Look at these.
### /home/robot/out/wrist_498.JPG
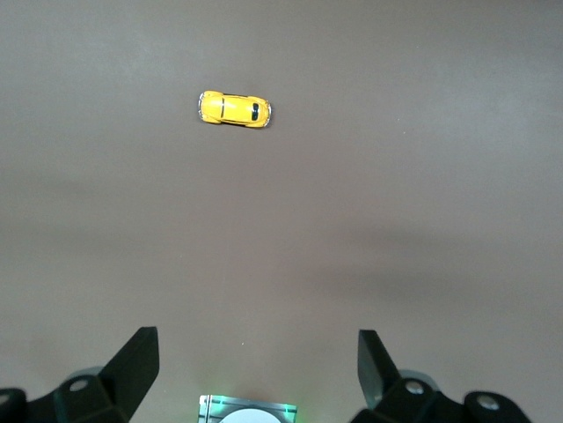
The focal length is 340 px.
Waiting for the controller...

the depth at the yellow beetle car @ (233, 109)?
Roughly 51.8 cm.
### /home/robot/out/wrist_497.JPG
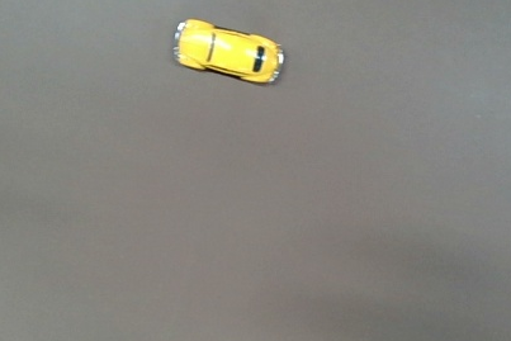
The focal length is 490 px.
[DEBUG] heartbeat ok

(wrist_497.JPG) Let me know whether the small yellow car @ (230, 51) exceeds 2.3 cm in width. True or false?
True.
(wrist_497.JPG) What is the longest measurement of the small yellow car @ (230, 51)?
It comes to about 11.5 cm.
